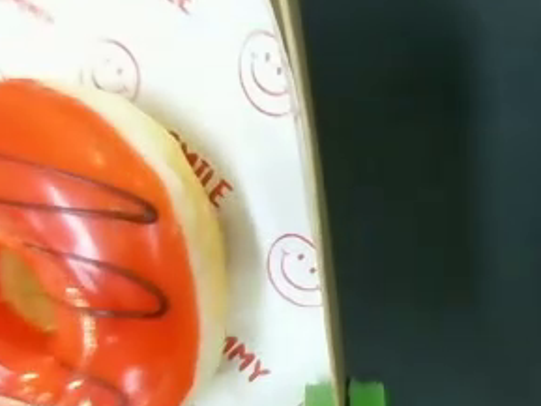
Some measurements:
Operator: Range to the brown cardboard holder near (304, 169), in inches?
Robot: 5.2
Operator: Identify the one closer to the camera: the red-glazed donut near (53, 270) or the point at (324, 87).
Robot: red-glazed donut near (53, 270)
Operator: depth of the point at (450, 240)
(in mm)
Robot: 238
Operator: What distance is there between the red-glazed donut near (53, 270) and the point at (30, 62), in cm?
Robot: 5.5
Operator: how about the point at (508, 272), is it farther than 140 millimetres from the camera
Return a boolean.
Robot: true
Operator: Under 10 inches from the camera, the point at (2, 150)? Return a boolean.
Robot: true
